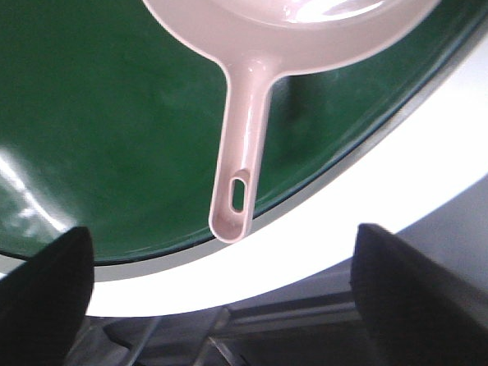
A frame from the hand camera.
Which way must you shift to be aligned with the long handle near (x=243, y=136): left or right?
right
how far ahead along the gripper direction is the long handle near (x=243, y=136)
approximately 160 mm
